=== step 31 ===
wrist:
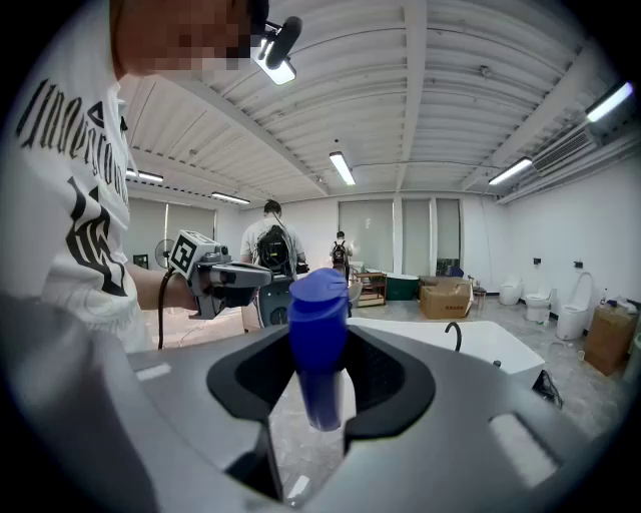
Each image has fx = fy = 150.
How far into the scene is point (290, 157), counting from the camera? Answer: 7.9 feet
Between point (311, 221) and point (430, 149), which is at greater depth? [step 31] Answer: point (311, 221)
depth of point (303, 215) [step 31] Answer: 15.7 feet
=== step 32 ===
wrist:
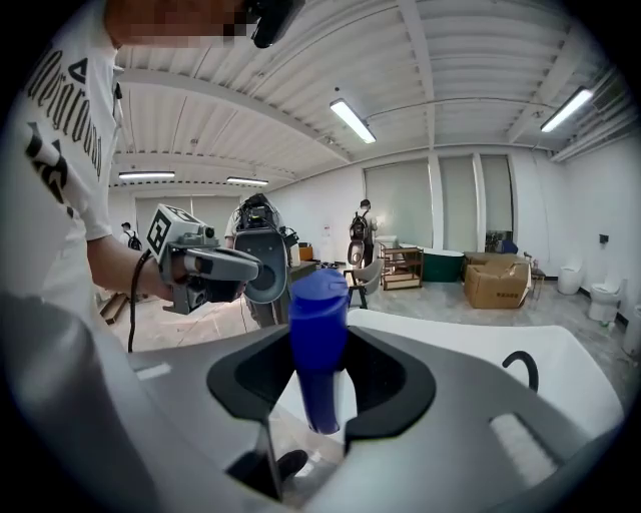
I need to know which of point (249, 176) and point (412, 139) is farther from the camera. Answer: point (249, 176)
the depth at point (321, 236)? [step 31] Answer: 15.1 feet
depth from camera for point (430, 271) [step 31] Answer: 11.7 feet
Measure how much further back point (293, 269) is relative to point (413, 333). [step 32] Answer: 2.3 feet
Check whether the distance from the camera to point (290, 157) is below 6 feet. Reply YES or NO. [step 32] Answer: NO
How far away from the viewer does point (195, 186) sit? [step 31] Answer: 11.3 feet
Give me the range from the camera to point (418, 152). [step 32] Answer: 8.8 feet
